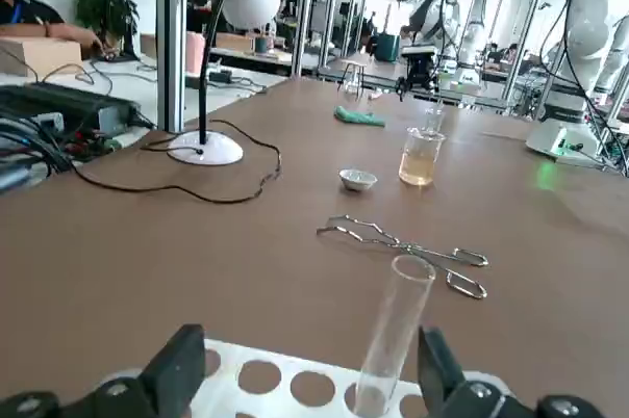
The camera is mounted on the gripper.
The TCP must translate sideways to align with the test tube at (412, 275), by 4.0 cm to the right.
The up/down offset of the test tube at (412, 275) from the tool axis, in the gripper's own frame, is 2.0 cm up.
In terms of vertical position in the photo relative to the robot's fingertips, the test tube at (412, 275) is further up.
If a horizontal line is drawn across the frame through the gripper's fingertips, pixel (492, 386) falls below it.
